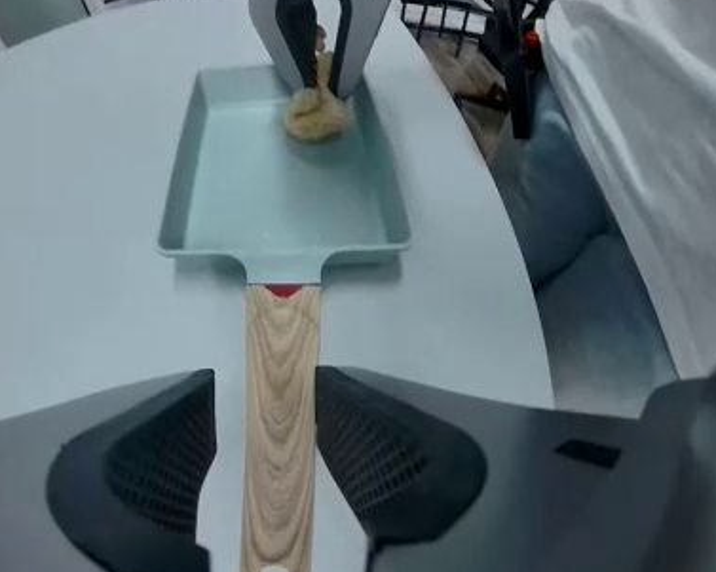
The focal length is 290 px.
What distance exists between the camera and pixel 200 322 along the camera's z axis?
0.160 meters

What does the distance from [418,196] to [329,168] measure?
2.97 inches

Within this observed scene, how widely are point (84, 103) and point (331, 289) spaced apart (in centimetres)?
34.7

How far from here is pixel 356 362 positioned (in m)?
0.176

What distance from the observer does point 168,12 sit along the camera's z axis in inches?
10.09

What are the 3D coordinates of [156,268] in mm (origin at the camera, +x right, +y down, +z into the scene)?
(-133, -7, 161)

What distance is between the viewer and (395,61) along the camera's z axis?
29.2 centimetres

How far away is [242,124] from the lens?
0.690ft

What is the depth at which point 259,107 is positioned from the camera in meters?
0.222

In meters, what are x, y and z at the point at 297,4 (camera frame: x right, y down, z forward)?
(-0.030, -0.208, 0.149)

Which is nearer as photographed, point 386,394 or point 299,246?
point 386,394

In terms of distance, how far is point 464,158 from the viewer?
0.845 feet

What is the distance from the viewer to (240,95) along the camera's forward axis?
0.218 meters

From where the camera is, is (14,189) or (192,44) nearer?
(14,189)

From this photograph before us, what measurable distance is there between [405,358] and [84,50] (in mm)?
577

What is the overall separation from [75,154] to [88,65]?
201 mm

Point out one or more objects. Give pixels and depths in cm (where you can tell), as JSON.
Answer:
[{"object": "scrubber", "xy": [318, 118], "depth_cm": 19.0}, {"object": "handle", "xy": [278, 390]}]

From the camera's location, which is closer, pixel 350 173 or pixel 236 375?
pixel 236 375
